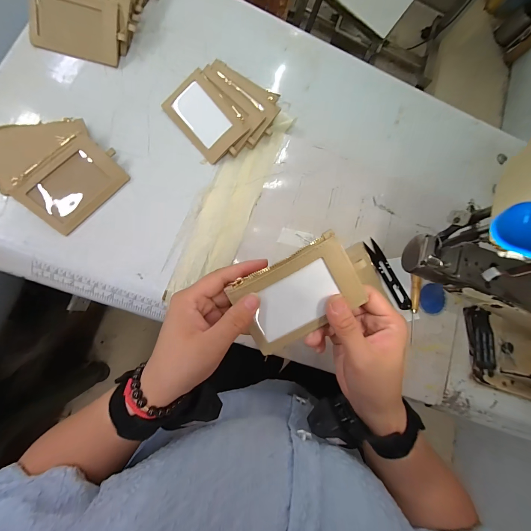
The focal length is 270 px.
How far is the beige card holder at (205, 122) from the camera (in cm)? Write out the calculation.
Edges: (179, 86), (231, 145)
Physical span: about 11.3 cm
Apparent span = sqrt((231 - 179)^2 + (145 - 86)^2) = 79 px
Distance from the camera = focal length * physical span / apparent span = 270 * 11.3 / 79 = 38.6 cm
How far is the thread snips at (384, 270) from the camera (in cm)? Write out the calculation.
Edges: (370, 240), (411, 310)
Physical span: about 12.5 cm
Apparent span = sqrt((411 - 370)^2 + (310 - 240)^2) = 81 px
Distance from the camera = focal length * physical span / apparent span = 270 * 12.5 / 81 = 41.7 cm
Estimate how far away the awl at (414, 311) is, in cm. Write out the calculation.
Edges: (412, 275), (411, 343)
Physical span: about 10.4 cm
Apparent span = sqrt((412 - 411)^2 + (343 - 275)^2) = 68 px
Distance from the camera = focal length * physical span / apparent span = 270 * 10.4 / 68 = 41.3 cm
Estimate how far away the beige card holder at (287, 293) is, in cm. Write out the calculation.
Edges: (249, 331), (356, 271)
Physical span: about 10.9 cm
Apparent span = sqrt((356 - 249)^2 + (331 - 271)^2) = 123 px
Distance from the camera = focal length * physical span / apparent span = 270 * 10.9 / 123 = 23.9 cm
